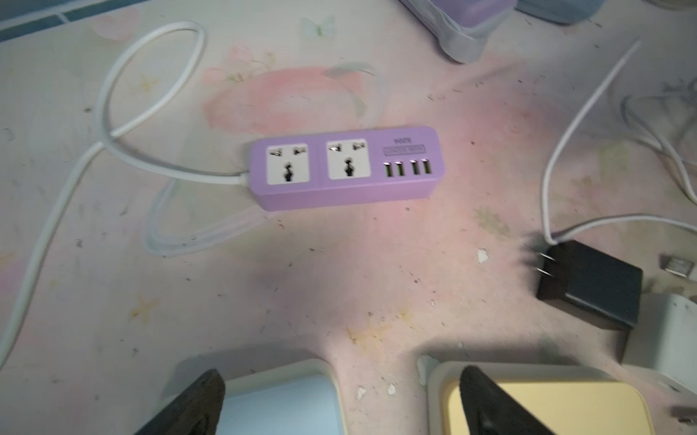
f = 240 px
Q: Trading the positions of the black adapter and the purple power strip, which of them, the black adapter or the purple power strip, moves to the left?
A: the black adapter
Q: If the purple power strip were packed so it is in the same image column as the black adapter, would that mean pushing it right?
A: yes
